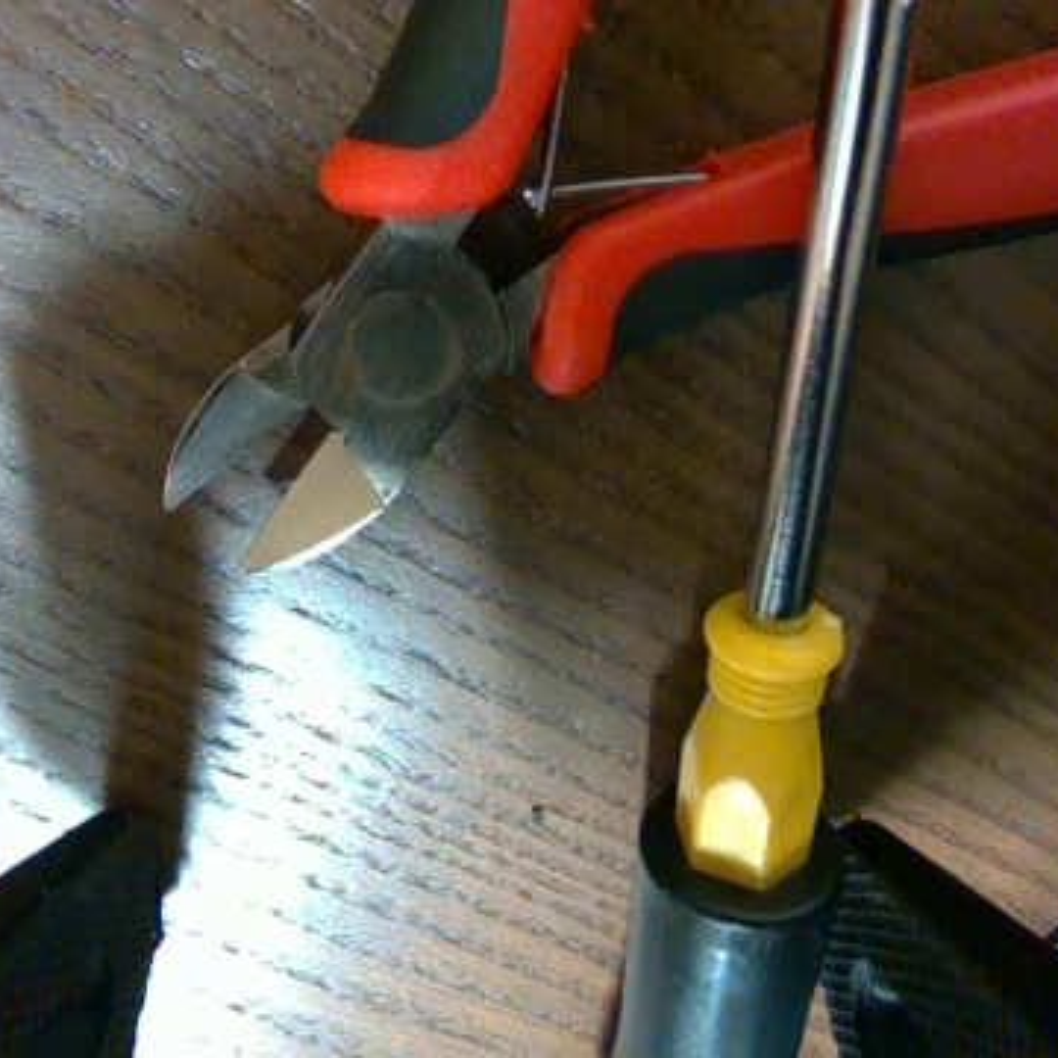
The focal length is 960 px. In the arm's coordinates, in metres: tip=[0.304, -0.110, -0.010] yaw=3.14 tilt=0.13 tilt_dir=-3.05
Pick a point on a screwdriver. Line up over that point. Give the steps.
Screwdriver: pixel (742, 865)
Where the gripper would land: (479, 836)
Offset right in the picture ≈ 0.021 m
Offset up in the picture ≈ 0.010 m (as if seen from straight overhead; perspective puts the point's pixel below the landing spot)
Picture right, in the arm's axes = (cos(yaw), sin(yaw)) = (cos(3.14), sin(3.14)) = (-1.000, 0.002)
Picture up, in the arm's axes = (-sin(yaw), cos(yaw)) = (-0.002, -1.000)
Move = offset right * picture right + offset up * picture up = 0.021 * (-1.000, 0.002) + 0.010 * (-0.002, -1.000) = (-0.021, -0.010) m
Target = tip + move = (0.304, -0.110) + (-0.021, -0.010) = (0.283, -0.120) m
Length of the move = sqrt((-0.021)^2 + (-0.010)^2) = 0.023 m
Lined up before the move (within 0.02 m)? 0.023 >= 0.02, so no
